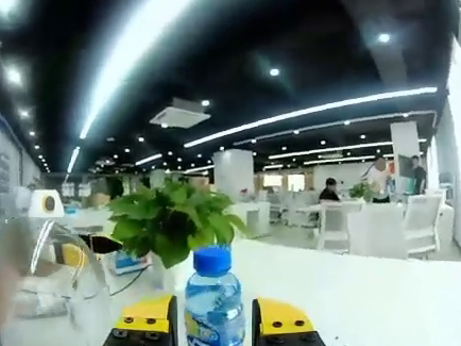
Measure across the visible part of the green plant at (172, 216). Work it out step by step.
Physical span ≈ 18.0 cm
Endpoints: (161, 187), (188, 255)
Apparent span = √((188 − 161)² + (255 − 187)²) = 73 px
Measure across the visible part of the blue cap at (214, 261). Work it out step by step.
Physical span ≈ 3.6 cm
Endpoints: (193, 261), (229, 261)
Apparent span = 229 − 193 = 36 px
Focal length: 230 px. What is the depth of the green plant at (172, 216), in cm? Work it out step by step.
Distance = focal length × physical span / apparent span = 230 × 18.0 / 73 = 56.7 cm
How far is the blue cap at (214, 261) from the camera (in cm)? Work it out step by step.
Distance = focal length × physical span / apparent span = 230 × 3.6 / 36 = 23.0 cm
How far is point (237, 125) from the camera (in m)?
4.541
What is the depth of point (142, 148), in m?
5.424
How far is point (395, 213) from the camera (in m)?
1.073
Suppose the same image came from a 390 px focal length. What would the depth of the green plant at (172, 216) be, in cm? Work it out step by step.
Distance = focal length × physical span / apparent span = 390 × 18.0 / 73 = 96.2 cm
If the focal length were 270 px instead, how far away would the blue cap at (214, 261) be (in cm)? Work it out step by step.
Distance = focal length × physical span / apparent span = 270 × 3.6 / 36 = 27.0 cm
